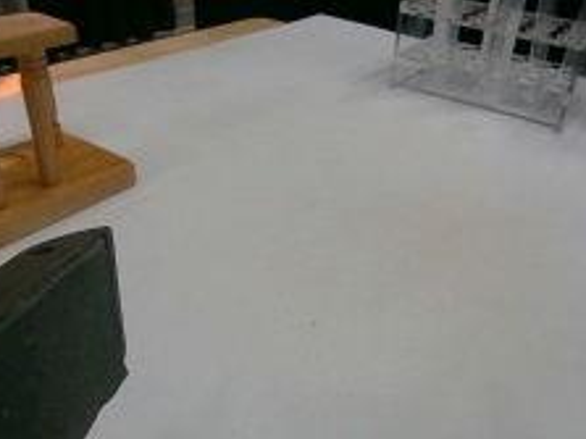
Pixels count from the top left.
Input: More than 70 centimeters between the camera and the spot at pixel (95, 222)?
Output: no
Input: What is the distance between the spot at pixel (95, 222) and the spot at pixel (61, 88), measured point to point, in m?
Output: about 0.209 meters
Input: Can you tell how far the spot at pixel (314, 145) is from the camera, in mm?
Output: about 399 millimeters
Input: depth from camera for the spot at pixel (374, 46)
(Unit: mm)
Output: about 617 millimeters
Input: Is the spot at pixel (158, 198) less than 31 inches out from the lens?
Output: yes
